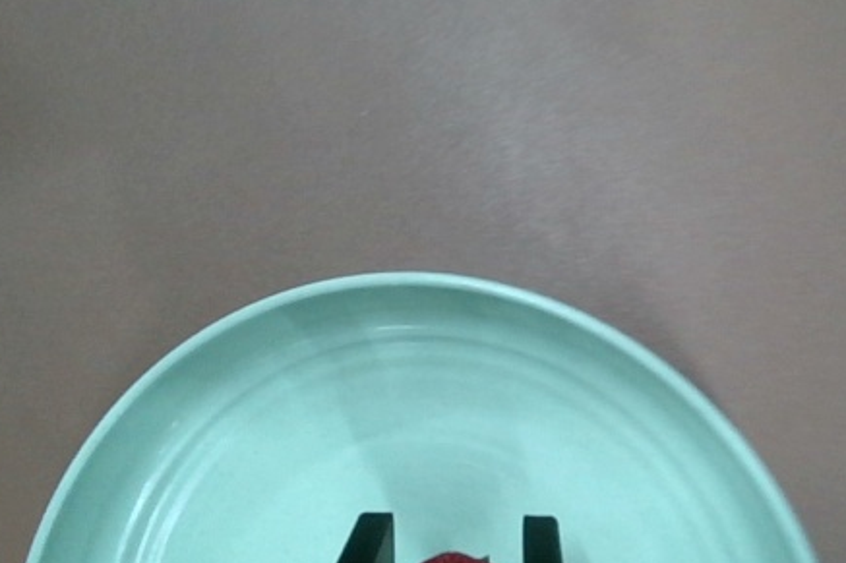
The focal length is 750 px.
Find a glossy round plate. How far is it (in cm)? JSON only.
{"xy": [465, 407], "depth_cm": 19.5}
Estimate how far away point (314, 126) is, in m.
0.215
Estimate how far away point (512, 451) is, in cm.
19.4
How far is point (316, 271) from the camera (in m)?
0.211
